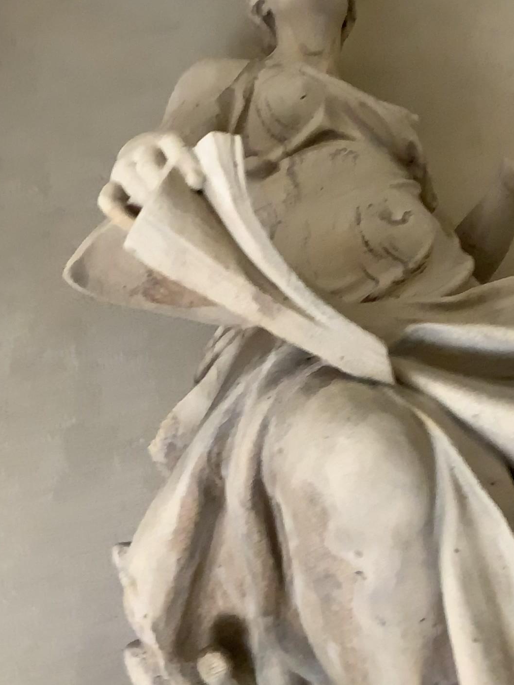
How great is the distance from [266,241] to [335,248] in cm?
68

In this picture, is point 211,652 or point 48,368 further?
point 48,368

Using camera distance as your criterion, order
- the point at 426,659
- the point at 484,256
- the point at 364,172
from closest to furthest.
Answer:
the point at 426,659, the point at 364,172, the point at 484,256

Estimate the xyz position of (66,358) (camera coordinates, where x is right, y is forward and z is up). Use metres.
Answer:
(-0.56, 2.30, -0.04)

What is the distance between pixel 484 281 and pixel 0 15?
1847 millimetres

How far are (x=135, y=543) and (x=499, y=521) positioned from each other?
2.06ft

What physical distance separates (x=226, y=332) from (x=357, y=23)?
2.17 metres

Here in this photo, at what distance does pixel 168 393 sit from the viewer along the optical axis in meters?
2.40

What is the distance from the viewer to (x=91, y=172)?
2630mm

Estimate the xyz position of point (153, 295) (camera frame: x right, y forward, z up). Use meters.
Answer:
(-0.20, 1.48, 0.09)

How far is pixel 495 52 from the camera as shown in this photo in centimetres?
315

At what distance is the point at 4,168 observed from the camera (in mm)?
2419

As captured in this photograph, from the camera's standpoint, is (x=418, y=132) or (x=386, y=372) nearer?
(x=386, y=372)

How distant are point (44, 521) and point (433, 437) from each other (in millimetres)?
1246

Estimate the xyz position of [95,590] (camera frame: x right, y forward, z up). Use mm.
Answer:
(-419, 2055, -643)

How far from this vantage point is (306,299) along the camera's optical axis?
4.15 ft

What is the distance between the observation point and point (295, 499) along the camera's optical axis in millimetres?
1166

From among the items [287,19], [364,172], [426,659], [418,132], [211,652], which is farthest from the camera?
[418,132]

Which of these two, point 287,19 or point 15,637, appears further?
point 287,19

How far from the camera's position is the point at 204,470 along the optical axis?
4.52 ft

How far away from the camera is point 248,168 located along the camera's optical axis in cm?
216

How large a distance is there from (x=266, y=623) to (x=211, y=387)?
1.66 feet

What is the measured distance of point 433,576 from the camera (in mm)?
1172
